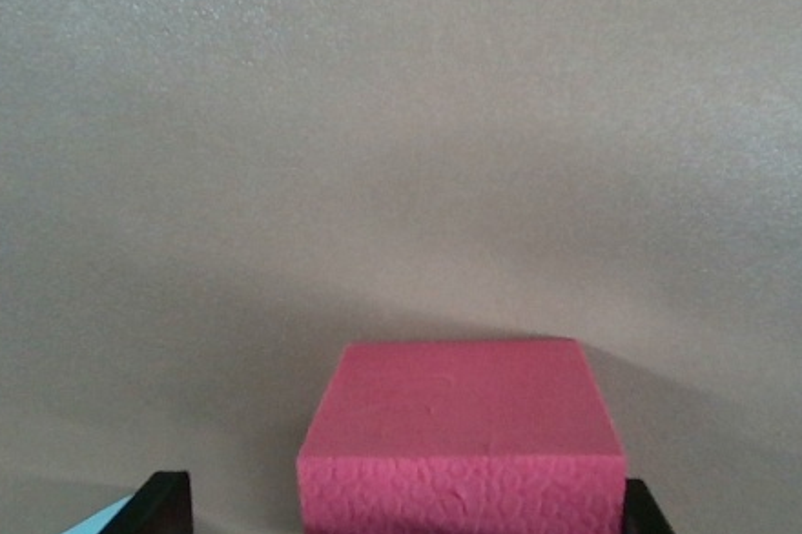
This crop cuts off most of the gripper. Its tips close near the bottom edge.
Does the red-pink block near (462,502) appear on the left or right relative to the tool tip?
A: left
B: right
B: right

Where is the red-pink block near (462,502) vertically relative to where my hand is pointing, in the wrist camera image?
up 0.019m

